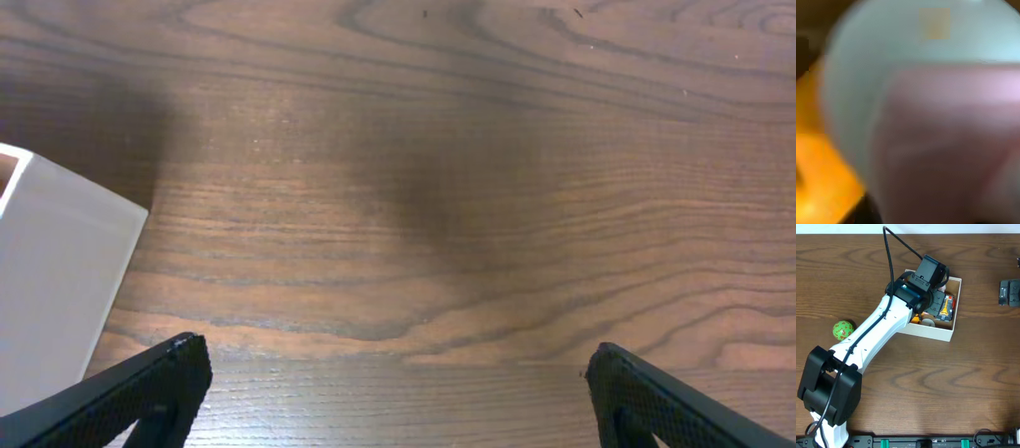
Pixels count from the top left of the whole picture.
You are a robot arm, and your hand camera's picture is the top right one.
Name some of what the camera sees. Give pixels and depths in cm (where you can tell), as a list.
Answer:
- orange toy (796, 163): 17.0 cm
- blurred pale toy (929, 100)

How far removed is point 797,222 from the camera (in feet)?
0.564

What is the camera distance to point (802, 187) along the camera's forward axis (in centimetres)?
17.0

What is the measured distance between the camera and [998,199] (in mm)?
67

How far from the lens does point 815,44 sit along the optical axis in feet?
0.758

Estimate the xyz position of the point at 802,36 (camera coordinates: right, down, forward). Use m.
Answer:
(-0.076, -0.055, 0.231)

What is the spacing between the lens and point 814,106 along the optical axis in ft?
0.567

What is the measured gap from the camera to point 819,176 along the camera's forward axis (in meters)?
0.170

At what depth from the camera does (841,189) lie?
6.68 inches

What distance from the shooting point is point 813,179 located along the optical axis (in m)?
0.170
